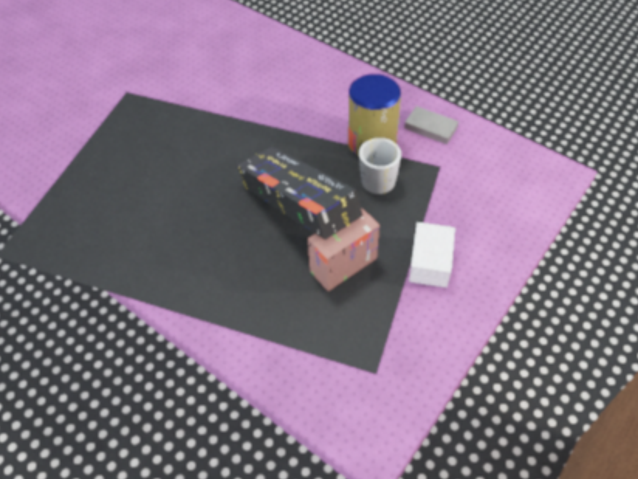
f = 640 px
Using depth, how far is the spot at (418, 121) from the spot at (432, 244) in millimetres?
245 mm
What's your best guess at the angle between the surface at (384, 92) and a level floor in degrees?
0°
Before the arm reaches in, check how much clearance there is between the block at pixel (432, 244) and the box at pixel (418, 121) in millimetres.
183 mm
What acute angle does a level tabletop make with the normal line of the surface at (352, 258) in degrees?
0°
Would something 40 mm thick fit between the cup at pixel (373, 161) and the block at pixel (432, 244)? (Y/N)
Y
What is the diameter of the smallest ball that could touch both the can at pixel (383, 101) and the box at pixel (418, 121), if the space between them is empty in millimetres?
23 mm
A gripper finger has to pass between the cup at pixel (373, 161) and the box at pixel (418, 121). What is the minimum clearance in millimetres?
89 mm
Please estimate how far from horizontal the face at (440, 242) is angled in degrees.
0°
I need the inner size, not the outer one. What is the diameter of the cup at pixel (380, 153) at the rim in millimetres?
50 mm
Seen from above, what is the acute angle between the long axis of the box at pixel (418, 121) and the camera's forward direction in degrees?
58°
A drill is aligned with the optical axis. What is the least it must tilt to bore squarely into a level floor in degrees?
35°
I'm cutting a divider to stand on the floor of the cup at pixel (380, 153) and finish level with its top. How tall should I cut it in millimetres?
51 mm
